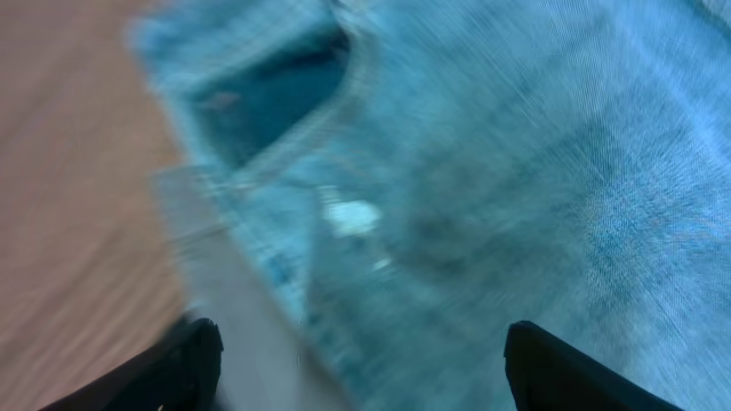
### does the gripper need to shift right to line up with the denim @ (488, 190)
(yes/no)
yes

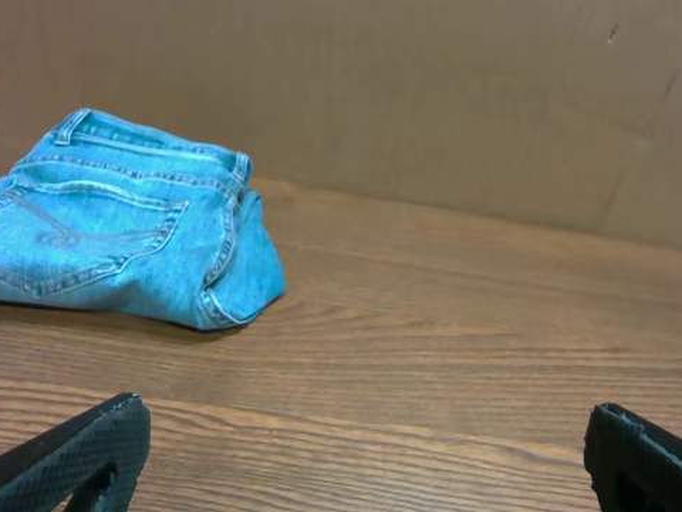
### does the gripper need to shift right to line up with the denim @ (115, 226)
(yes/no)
no

